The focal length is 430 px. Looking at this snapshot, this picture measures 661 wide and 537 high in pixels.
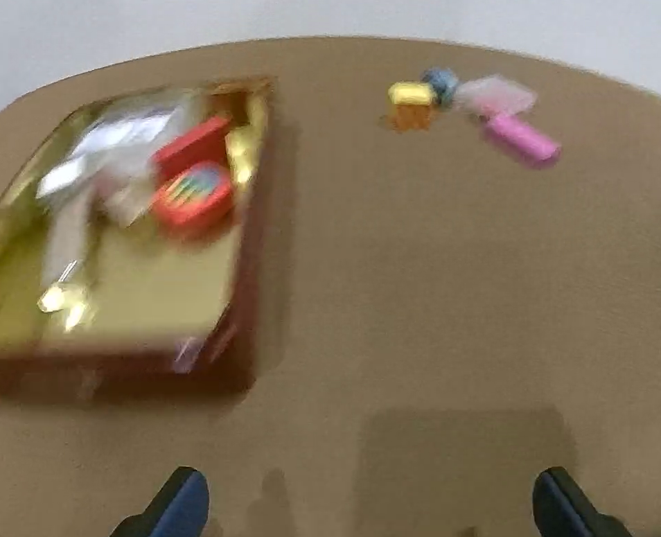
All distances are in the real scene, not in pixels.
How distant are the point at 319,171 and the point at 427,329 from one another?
155 mm

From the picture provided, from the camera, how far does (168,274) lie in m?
0.25

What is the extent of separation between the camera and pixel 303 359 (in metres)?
0.21

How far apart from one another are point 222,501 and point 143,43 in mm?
622

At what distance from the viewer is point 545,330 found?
222 millimetres

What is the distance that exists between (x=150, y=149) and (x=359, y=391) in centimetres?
22.0

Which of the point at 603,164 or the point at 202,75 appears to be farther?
the point at 202,75

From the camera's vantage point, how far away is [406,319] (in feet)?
0.75

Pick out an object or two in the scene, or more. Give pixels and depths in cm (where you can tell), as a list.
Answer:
- yellow block (411, 101): 33.5 cm
- brown open box (247, 271)
- red toy (191, 198): 25.6 cm
- pink block (522, 139): 33.5 cm
- clear pink case (496, 94)

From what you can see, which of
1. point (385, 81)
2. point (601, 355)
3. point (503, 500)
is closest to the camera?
point (503, 500)

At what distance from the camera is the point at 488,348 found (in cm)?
21.5

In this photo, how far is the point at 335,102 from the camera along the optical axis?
0.40 meters

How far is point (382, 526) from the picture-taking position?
0.16 metres

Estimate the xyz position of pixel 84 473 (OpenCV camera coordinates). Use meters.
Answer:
(-0.126, 0.092, 0.168)

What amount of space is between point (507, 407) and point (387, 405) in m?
0.06

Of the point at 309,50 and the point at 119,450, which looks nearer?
the point at 119,450

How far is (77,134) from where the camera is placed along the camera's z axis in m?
0.30

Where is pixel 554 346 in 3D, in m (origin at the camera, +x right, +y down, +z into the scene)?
(0.127, 0.041, 0.215)
